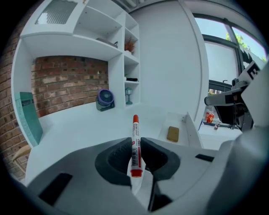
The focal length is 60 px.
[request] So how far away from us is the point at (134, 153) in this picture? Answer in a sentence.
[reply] The range from the camera to the point at (134, 153) is 88 millimeters.
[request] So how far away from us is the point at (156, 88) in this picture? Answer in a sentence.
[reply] The range from the camera to the point at (156, 88) is 747 millimeters.
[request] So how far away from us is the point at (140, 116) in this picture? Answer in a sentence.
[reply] The range from the camera to the point at (140, 116) is 421 millimeters.
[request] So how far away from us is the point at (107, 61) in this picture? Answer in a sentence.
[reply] The range from the camera to the point at (107, 61) is 565 millimeters.
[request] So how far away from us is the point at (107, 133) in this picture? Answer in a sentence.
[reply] The range from the camera to the point at (107, 133) is 257 millimeters.
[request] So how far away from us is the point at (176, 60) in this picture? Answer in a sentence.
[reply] The range from the camera to the point at (176, 60) is 576 millimeters.
